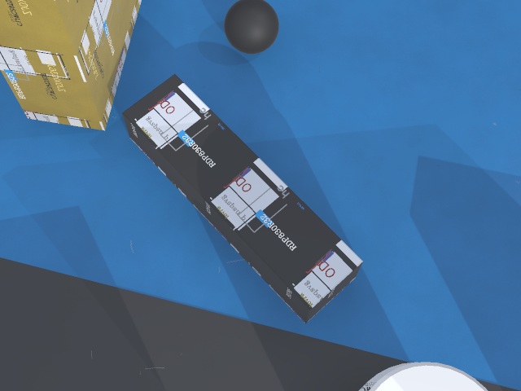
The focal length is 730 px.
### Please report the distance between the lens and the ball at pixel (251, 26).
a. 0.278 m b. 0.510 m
b. 0.510 m

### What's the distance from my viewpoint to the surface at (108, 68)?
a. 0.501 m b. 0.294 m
a. 0.501 m

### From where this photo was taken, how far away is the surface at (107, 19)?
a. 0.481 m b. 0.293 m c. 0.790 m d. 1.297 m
a. 0.481 m

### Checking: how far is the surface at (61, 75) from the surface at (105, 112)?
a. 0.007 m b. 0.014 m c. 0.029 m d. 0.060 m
d. 0.060 m

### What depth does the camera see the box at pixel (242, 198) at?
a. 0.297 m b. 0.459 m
b. 0.459 m

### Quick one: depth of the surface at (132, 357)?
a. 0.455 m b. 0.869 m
a. 0.455 m

